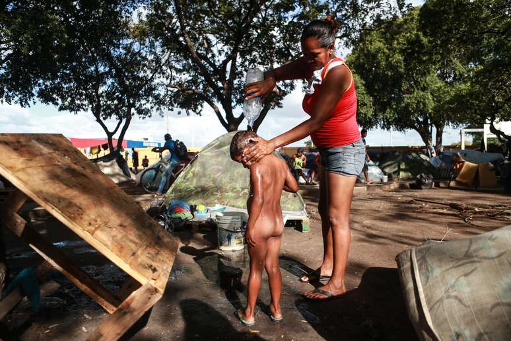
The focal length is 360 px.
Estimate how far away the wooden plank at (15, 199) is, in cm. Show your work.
Edge pixels: (21, 191), (6, 210)
Actual size ~ 15.3 cm
Size in pixels = sqrt((21 - 6)**2 + (210 - 191)**2) = 24 px
Depth = focal length * actual size / size in pixels = 360 * 15.3 / 24 = 229.5 cm
